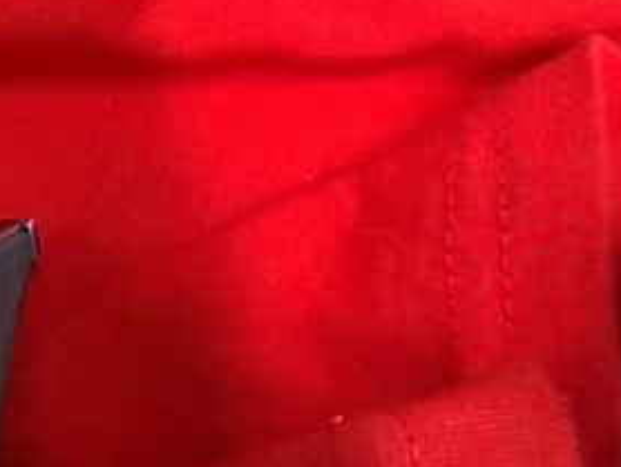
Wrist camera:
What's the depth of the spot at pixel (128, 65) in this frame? 3.9 in
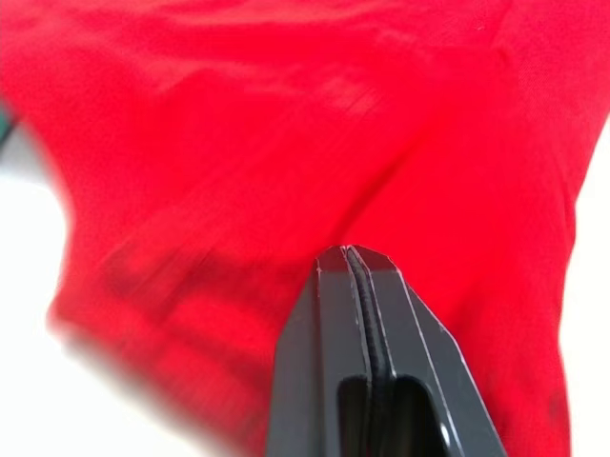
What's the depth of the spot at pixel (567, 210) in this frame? 4.5 in
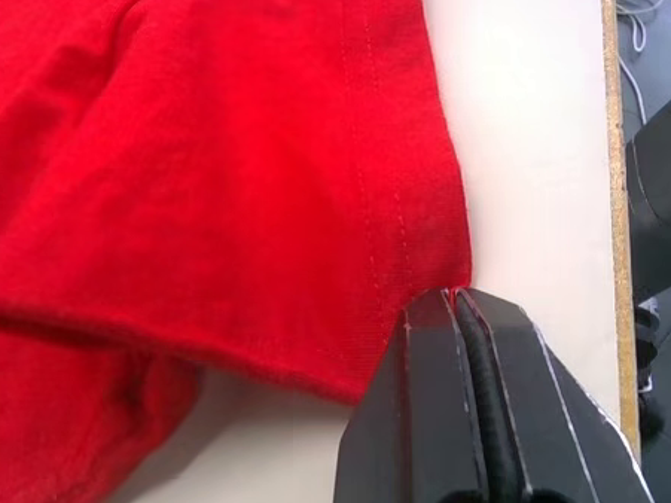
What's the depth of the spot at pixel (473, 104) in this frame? 4.9 in
